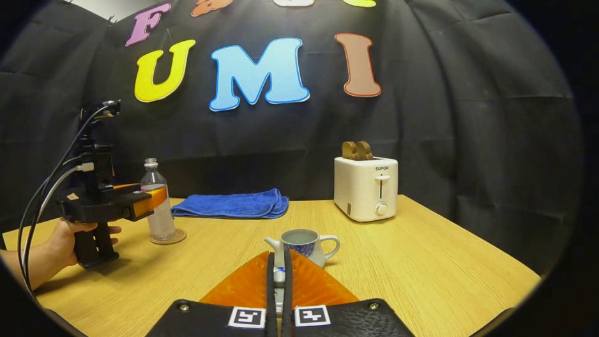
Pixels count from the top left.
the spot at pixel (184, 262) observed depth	28.8 cm.
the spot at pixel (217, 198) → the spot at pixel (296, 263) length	57.2 cm.
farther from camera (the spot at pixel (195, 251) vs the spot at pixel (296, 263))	The spot at pixel (195, 251).
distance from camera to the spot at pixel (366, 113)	66.6 cm.
